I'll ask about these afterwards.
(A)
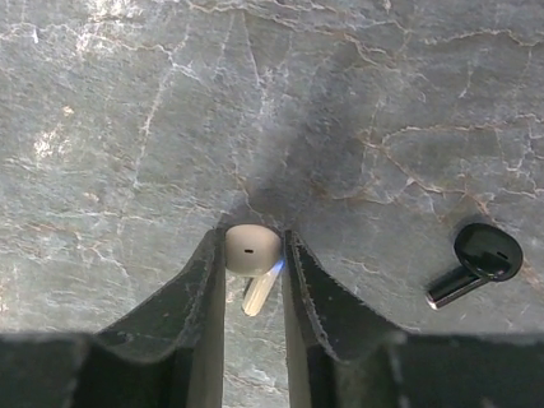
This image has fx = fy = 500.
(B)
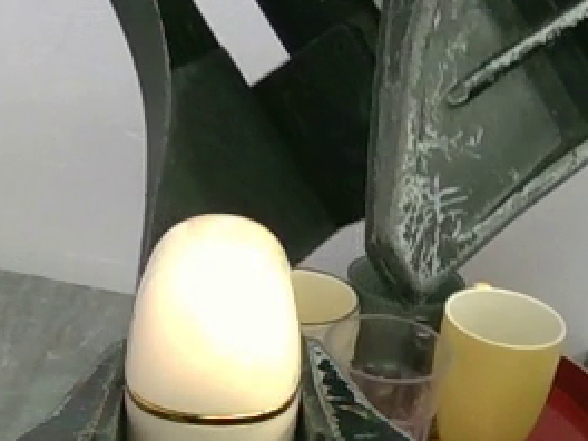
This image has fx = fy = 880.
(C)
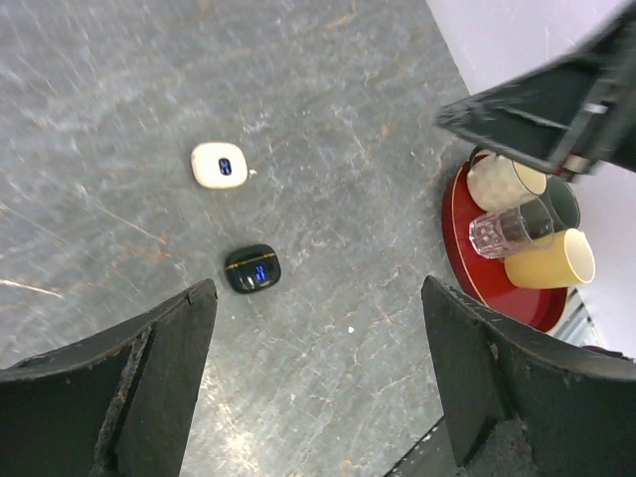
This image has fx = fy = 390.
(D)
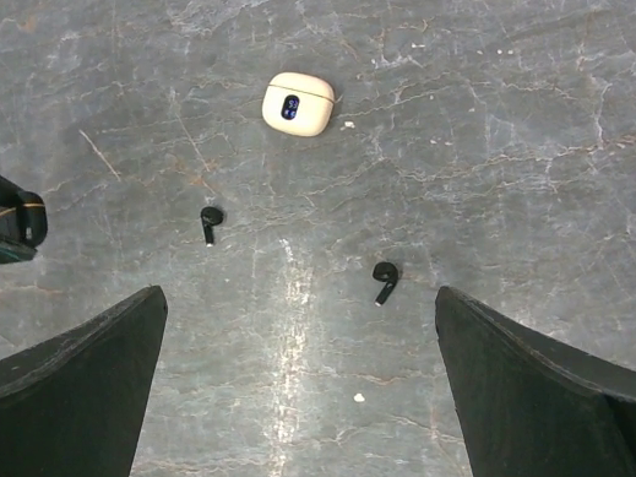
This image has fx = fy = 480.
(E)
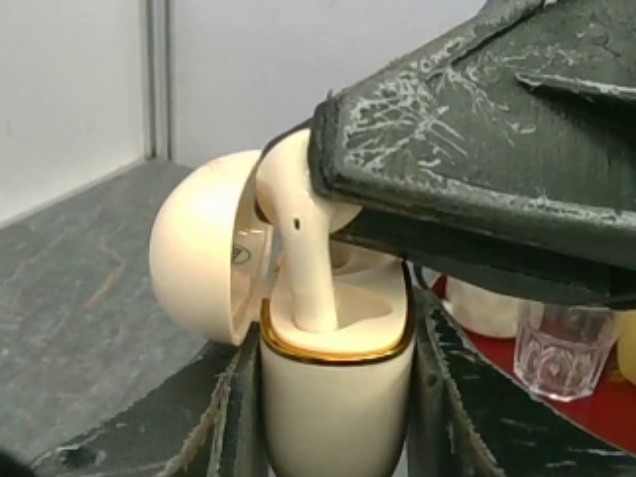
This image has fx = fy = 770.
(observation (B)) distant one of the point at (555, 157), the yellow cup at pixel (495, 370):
The yellow cup at pixel (495, 370).
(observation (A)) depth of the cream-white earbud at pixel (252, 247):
14.7 centimeters.
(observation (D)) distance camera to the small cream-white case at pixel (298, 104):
35.3 centimeters.
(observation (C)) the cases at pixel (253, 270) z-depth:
36.3 centimeters.
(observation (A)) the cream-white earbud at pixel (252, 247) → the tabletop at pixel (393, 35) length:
7.1 centimeters.
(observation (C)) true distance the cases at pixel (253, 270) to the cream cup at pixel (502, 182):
40.2 centimeters.
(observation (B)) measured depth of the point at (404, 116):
15.0 centimeters.
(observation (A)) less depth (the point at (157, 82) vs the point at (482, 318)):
The point at (157, 82).
